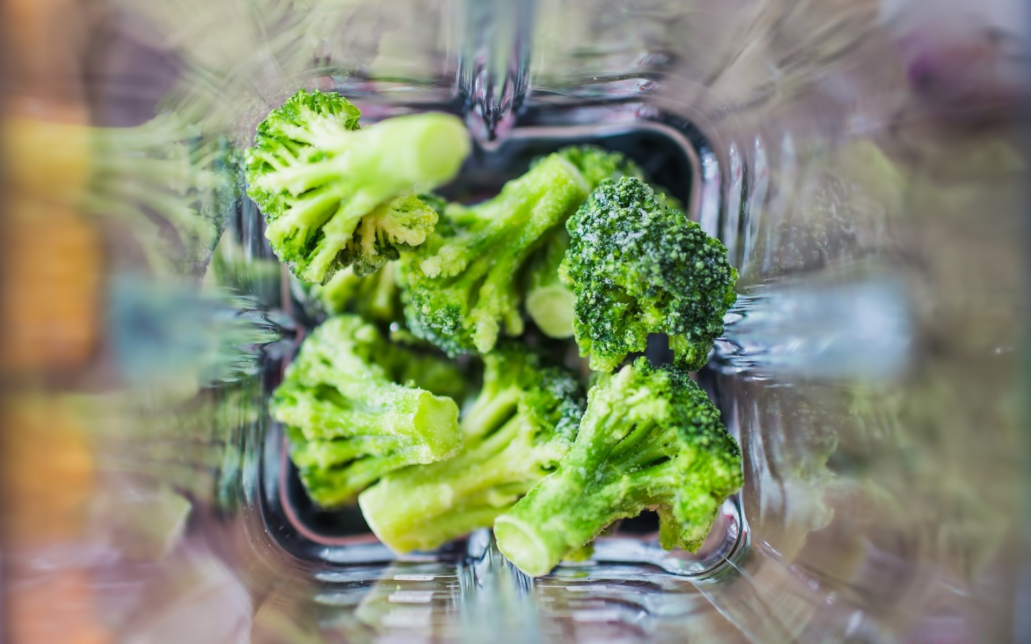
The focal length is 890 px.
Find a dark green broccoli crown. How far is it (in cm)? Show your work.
Location: (644, 276)
Opposite edges: (591, 194), (704, 363)
Apparent size = sqrt((704 - 591)^2 + (363 - 194)^2) = 203 px
Real size: about 4.1 cm
Depth = focal length * real size / apparent size = 890 * 4.1 / 203 = 18.0 cm
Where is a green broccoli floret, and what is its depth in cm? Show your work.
Location: (628, 469)
Opposite edges: (502, 551), (717, 411)
Apparent size = sqrt((717 - 502)^2 + (551 - 411)^2) = 257 px
Real size: about 5.1 cm
Depth = focal length * real size / apparent size = 890 * 5.1 / 257 = 17.7 cm
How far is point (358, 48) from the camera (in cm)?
21.1
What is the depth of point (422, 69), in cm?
21.6
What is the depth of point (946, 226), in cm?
21.5
